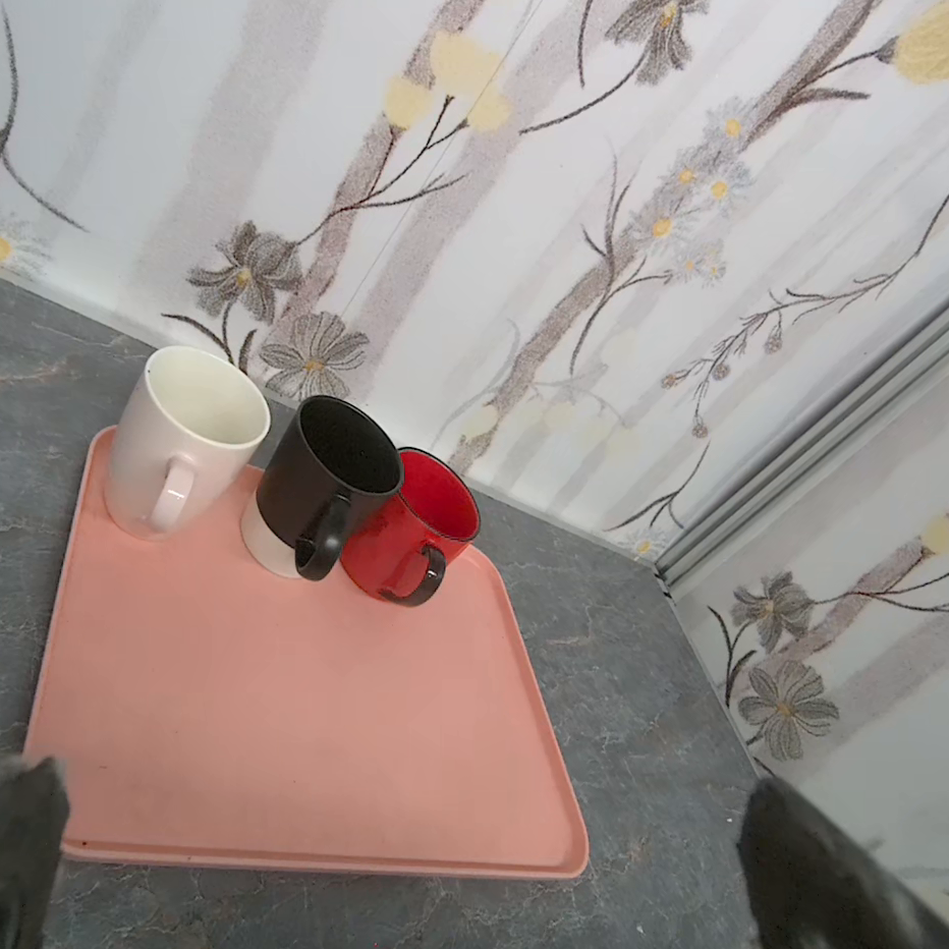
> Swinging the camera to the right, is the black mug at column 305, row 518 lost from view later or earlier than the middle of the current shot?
earlier
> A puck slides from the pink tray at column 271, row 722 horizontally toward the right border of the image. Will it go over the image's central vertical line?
yes
